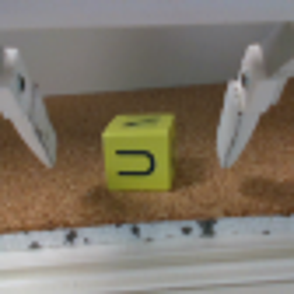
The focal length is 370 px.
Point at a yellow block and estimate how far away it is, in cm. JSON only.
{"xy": [138, 152], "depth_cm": 19.0}
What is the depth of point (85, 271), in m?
0.16
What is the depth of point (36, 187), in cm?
21.3
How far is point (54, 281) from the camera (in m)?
0.16
